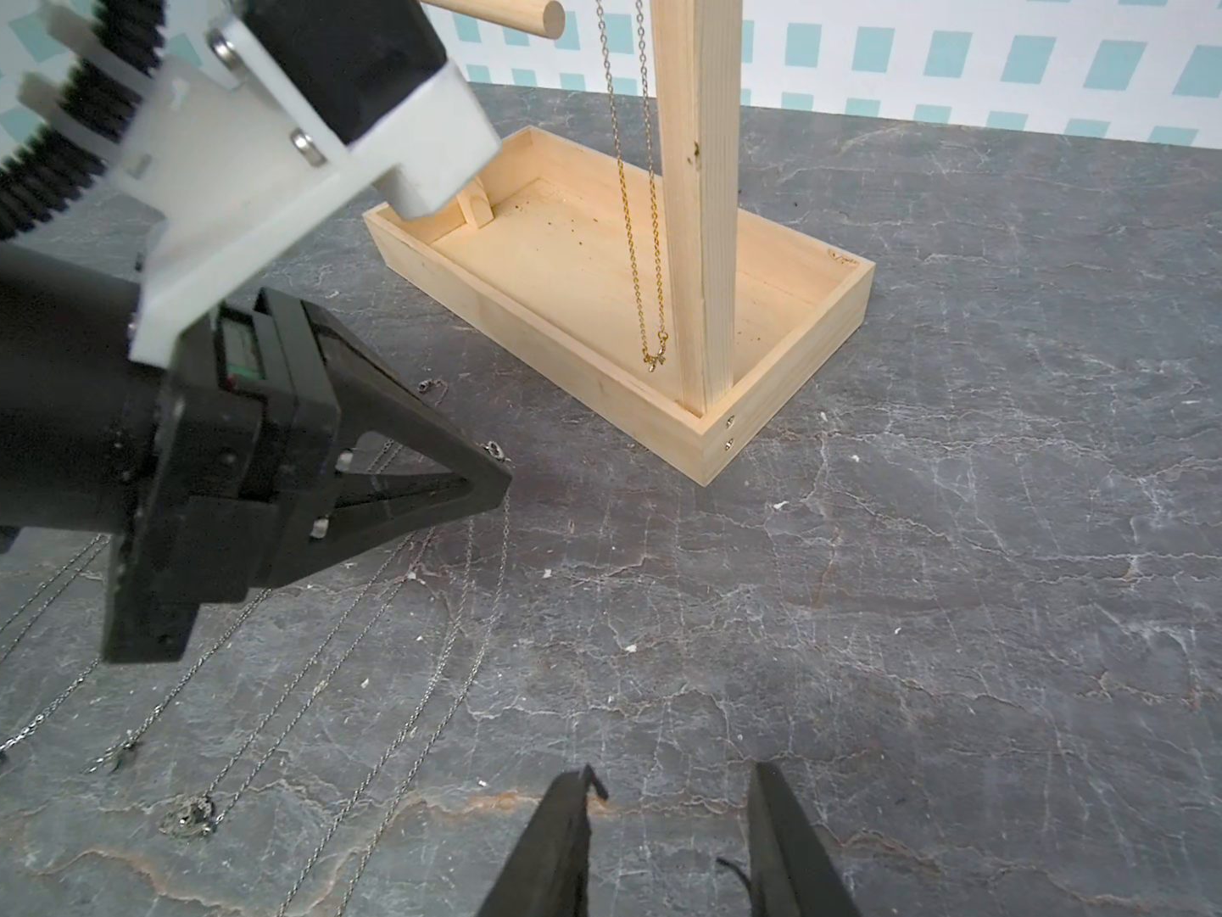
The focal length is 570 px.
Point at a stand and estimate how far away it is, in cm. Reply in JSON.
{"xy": [568, 257], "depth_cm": 40.6}
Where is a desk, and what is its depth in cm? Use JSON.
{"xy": [1096, 530], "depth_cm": 25.7}
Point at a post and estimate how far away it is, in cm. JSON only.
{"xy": [698, 218], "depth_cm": 20.5}
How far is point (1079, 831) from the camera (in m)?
0.193
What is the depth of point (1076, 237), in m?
0.384
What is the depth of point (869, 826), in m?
0.198
